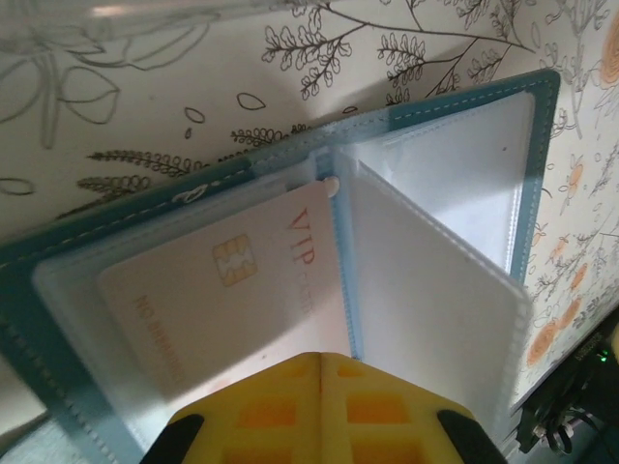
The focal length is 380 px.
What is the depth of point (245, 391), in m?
0.072
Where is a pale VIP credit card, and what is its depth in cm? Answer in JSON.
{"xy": [244, 289], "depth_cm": 9.4}
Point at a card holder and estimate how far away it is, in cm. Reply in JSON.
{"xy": [437, 316], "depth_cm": 9.6}
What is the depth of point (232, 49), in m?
0.078
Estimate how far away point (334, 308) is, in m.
0.119
